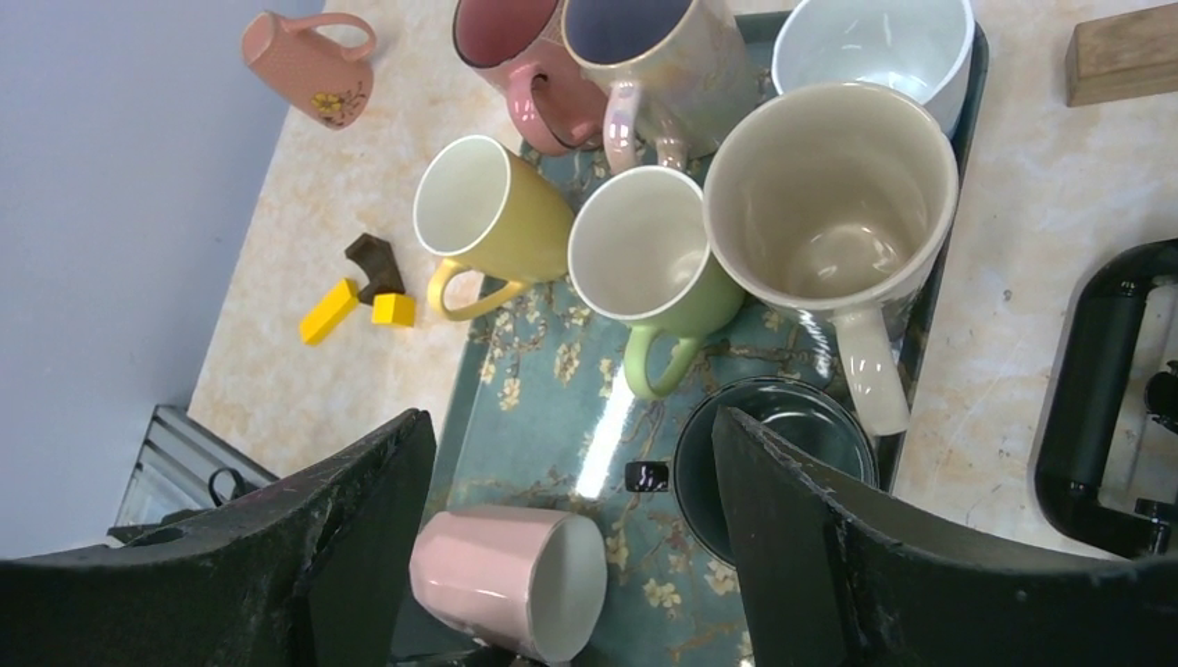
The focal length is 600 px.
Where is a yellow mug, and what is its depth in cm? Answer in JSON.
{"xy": [484, 181], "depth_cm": 40.8}
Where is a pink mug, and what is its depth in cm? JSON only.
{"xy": [317, 70], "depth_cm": 57.7}
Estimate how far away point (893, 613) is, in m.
0.065
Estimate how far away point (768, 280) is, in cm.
30.5
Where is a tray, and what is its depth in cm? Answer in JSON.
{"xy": [546, 430], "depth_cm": 43.4}
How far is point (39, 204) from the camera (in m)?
0.580
